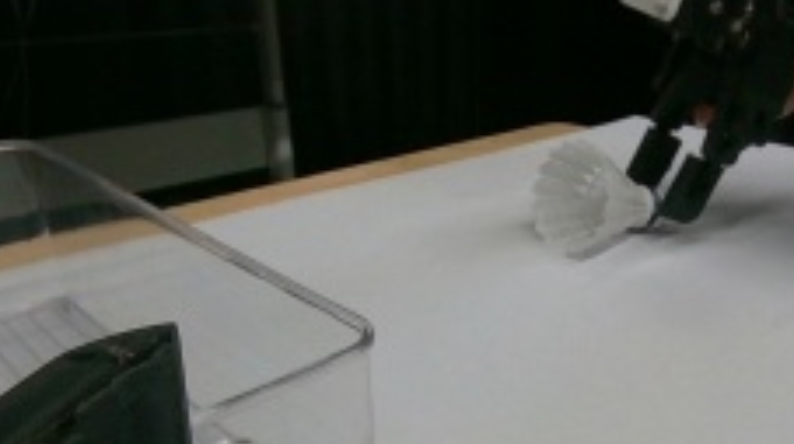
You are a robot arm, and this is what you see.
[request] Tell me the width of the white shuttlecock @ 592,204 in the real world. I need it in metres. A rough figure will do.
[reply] Around 0.06 metres across.
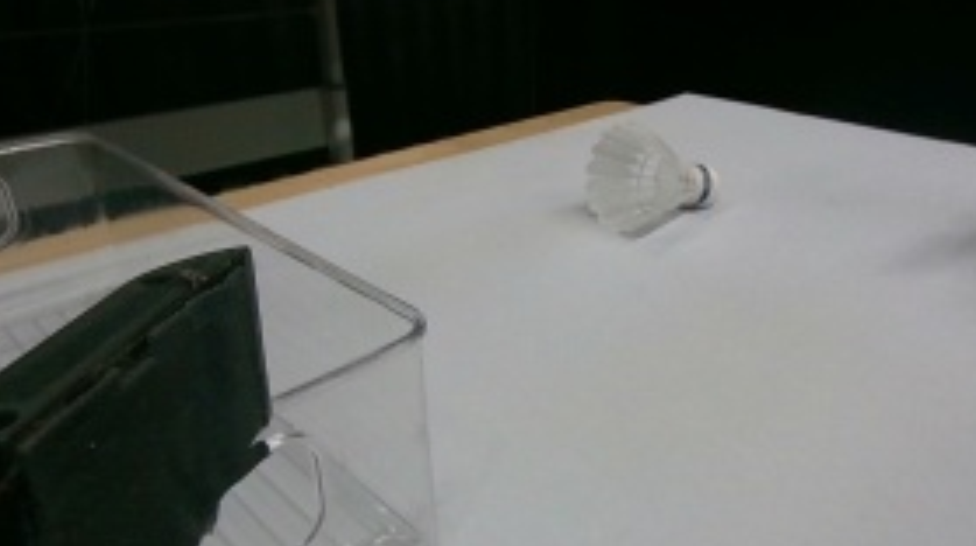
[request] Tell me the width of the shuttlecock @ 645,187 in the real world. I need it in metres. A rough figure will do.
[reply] Around 0.06 metres across.
